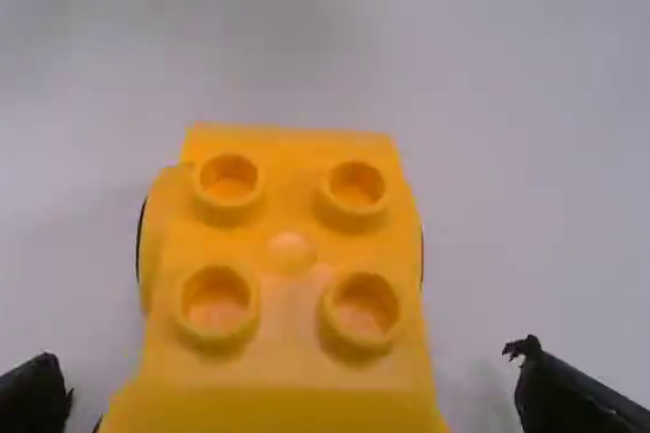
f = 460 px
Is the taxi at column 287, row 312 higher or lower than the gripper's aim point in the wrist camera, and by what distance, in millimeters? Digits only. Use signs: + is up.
+30

